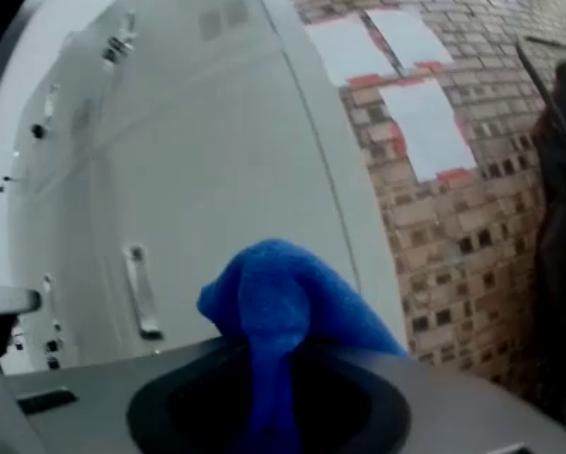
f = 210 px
the spot at (409, 342) → the blue cloth @ (280, 295) length (metres): 0.635
the spot at (409, 342) depth (from camera) (metres): 0.516
distance from camera to the spot at (191, 359) (metres): 0.069
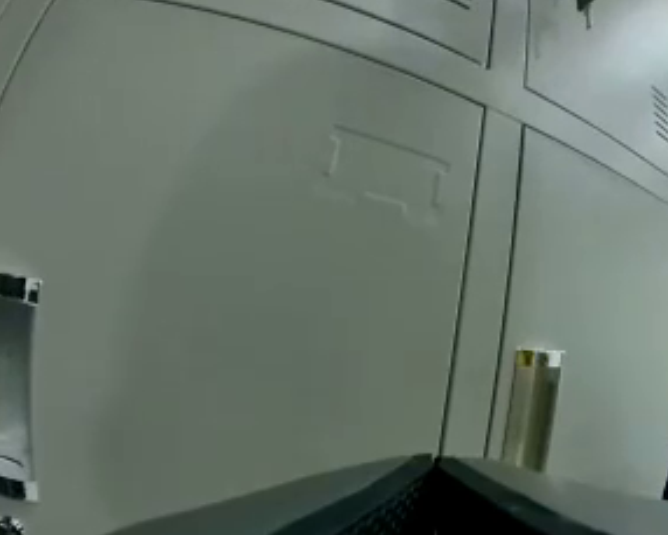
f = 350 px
the lockers @ (232, 286) → the spot at (547, 162) length (metres): 0.201
the lockers @ (232, 286) depth (from camera) (metres): 0.159
distance from camera to the spot at (638, 442) (metres): 0.203
